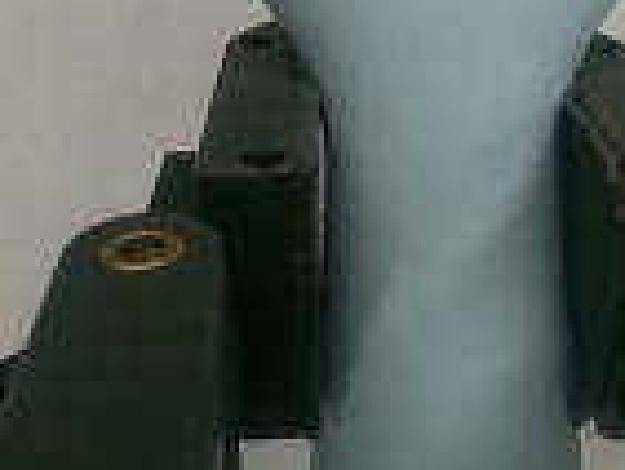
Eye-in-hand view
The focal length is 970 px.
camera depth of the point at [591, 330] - 8 cm.
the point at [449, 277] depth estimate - 9 cm.
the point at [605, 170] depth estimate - 8 cm.
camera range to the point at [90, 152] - 18 cm.
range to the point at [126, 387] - 6 cm.
